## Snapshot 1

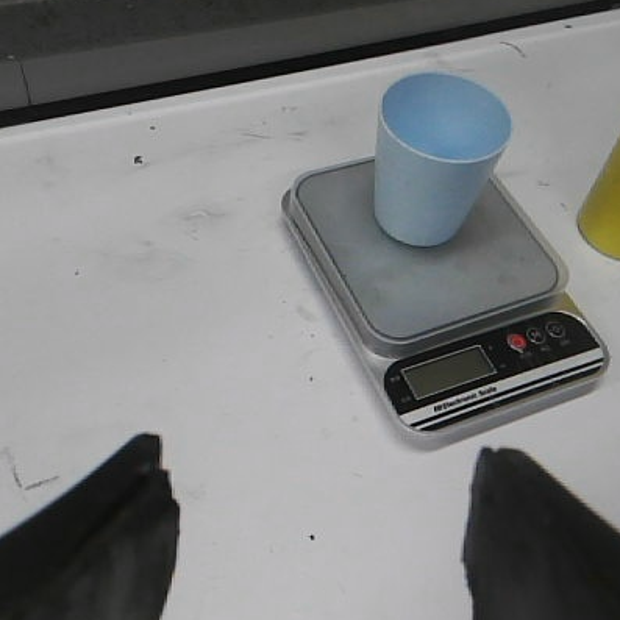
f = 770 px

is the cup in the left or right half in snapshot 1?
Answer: Right
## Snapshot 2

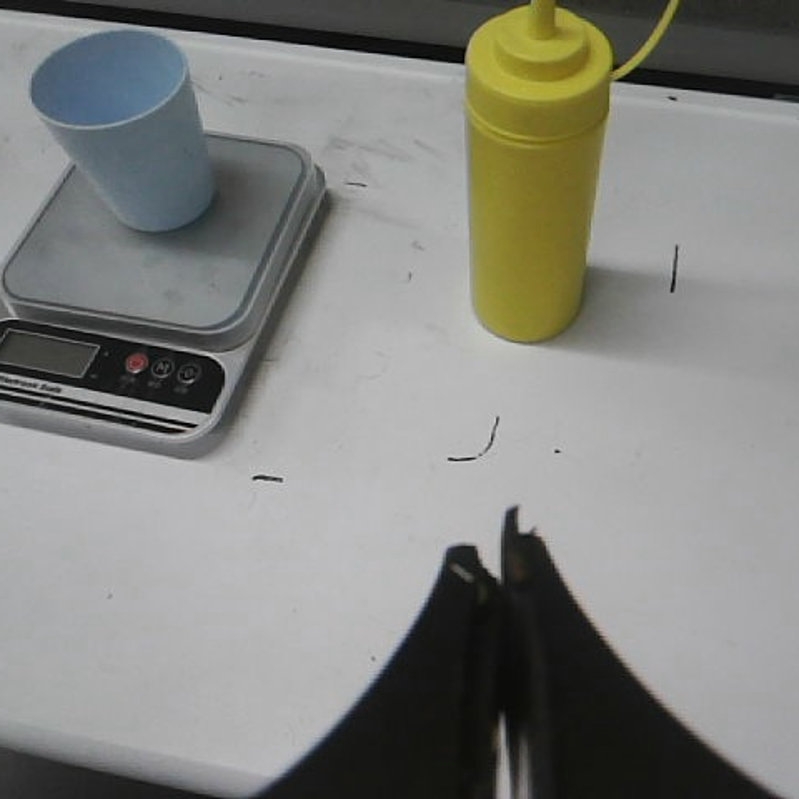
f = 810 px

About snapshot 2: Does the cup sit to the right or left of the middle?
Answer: Left
